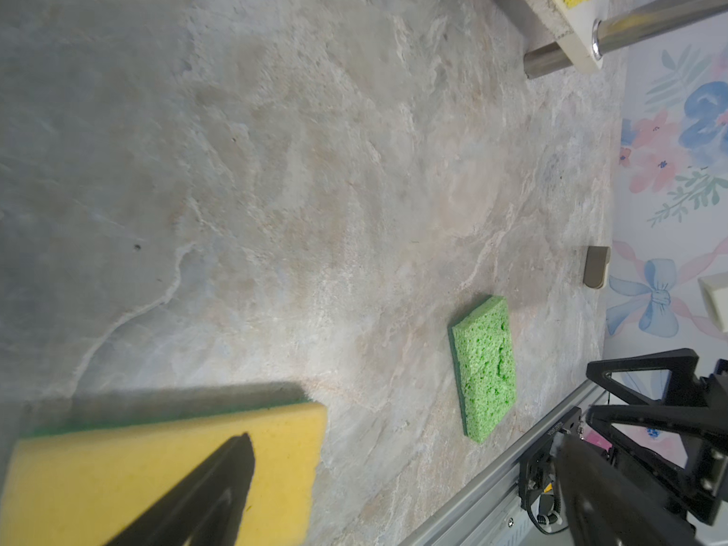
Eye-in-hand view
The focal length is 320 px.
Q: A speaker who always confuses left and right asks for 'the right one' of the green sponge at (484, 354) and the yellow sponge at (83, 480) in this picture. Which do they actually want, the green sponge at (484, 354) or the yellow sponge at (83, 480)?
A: the yellow sponge
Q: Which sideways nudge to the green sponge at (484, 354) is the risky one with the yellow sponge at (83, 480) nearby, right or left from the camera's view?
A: left
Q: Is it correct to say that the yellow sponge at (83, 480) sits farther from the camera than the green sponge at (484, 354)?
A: no
